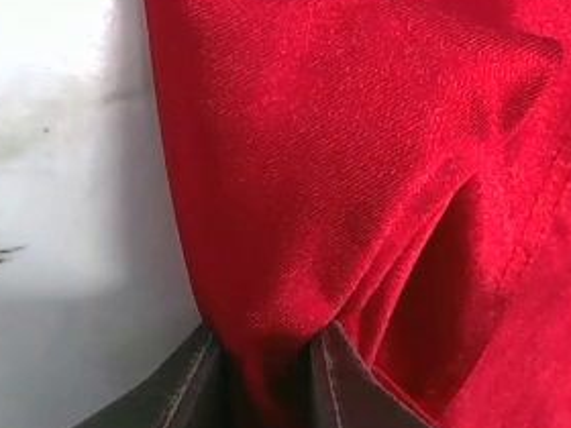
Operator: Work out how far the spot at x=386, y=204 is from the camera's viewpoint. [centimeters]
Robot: approx. 14.7 centimeters
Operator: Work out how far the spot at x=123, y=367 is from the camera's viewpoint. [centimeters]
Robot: approx. 14.3 centimeters
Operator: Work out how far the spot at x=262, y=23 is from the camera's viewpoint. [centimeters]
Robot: approx. 13.1 centimeters
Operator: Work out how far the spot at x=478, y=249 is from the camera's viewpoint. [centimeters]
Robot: approx. 17.4 centimeters
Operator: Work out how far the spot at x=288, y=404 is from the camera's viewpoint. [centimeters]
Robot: approx. 14.6 centimeters
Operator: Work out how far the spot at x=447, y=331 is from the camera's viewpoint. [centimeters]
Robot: approx. 18.0 centimeters
